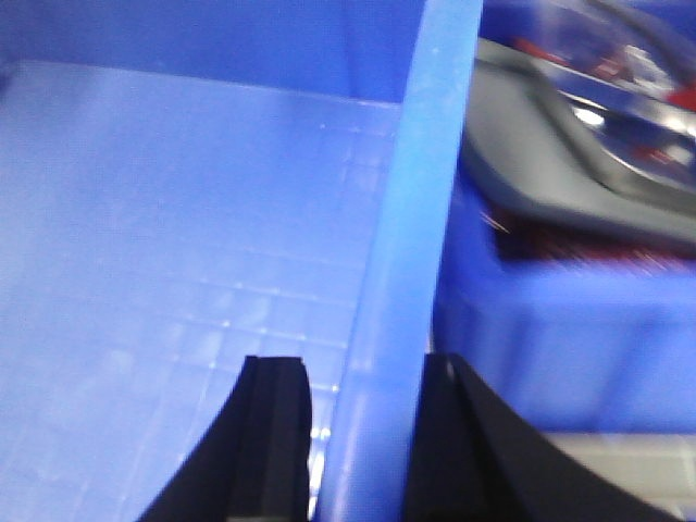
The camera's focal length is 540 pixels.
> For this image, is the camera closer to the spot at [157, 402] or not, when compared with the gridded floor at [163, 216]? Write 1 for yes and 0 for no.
1
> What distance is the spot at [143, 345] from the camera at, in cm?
Around 26.6 cm.
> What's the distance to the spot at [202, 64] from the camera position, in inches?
Around 13.1 in.
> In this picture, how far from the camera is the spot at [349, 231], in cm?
Around 29.8 cm.
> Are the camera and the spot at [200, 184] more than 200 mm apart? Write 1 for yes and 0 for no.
1
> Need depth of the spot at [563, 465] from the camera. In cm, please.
Around 7.5 cm.
